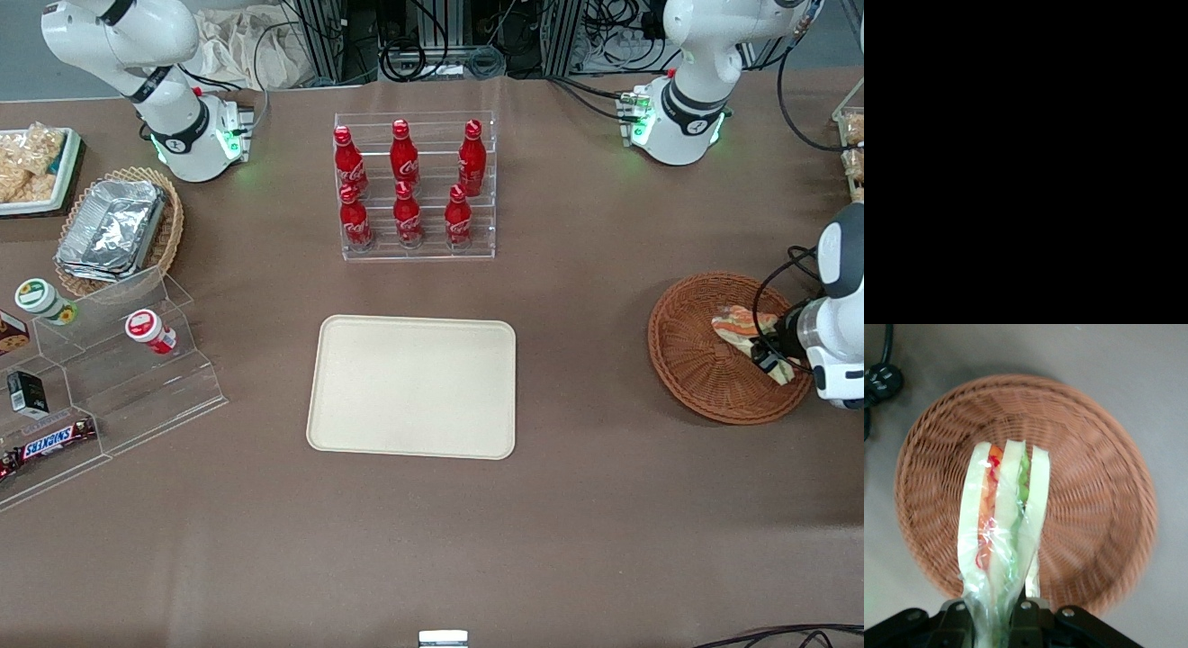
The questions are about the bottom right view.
(1) How far from the camera would you say the basket at (1087, 459) is?
a. 11 in
b. 5 in
c. 2 in
Solution: a
(2) closer to camera: the sandwich at (1002, 519) or the spot at pixel (1148, 370)?
a. the sandwich at (1002, 519)
b. the spot at pixel (1148, 370)
Solution: a
(3) Looking at this photo, what's the depth of the spot at pixel (1106, 540)?
a. 21 in
b. 12 in
Solution: b
(4) For my depth test, please say which of the spot at pixel (998, 534) and the spot at pixel (1076, 367) is the farther object.
a. the spot at pixel (1076, 367)
b. the spot at pixel (998, 534)
Solution: a
(5) Looking at this photo, would you say the spot at pixel (1087, 336) is nearer to the camera than the spot at pixel (1028, 546)?
a. Yes
b. No
Solution: b
